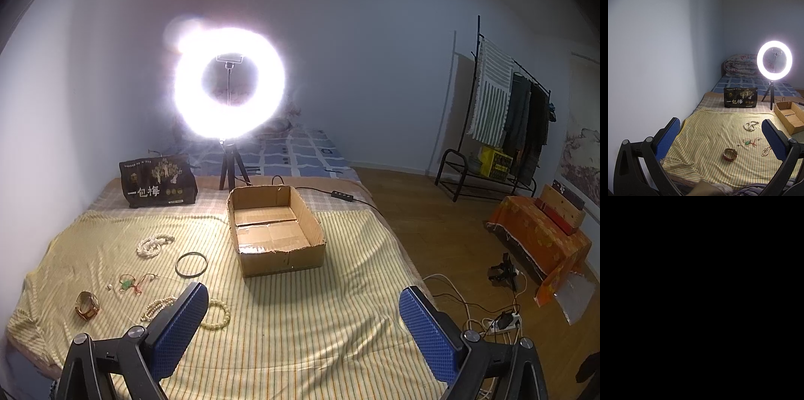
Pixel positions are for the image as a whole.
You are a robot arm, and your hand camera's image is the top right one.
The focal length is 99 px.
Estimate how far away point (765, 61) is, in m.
0.578
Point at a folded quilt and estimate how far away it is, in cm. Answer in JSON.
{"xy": [740, 65], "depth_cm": 135.2}
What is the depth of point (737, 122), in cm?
54.7
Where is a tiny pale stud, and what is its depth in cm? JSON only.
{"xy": [738, 144], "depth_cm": 40.0}
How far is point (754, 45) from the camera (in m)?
1.604
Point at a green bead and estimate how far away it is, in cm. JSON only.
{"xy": [747, 143], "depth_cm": 40.5}
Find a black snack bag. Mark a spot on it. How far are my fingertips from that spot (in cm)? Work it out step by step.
Where the fingertips would meet: pixel (719, 116), depth ≈ 13.1 cm
Black snack bag: pixel (740, 98), depth ≈ 66.8 cm
Forward = object depth - fingertip depth = 66.8 - 13.1 = 53.7 cm
Right of the fingertips ≈ 14.5 cm
Down from the fingertips ≈ 1.6 cm
Total distance = √(forward² + right² + down²) = √(53.7² + 14.5² + 1.6²) = 55.6 cm
